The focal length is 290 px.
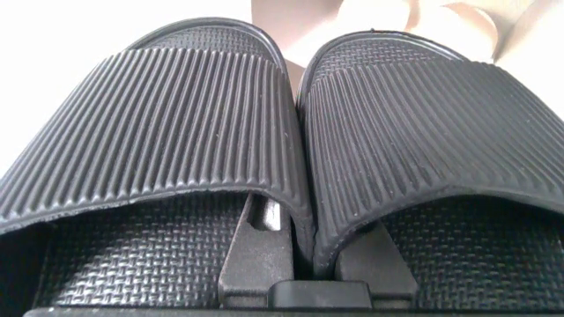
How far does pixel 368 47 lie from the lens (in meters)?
0.154

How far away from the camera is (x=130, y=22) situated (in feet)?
1.479
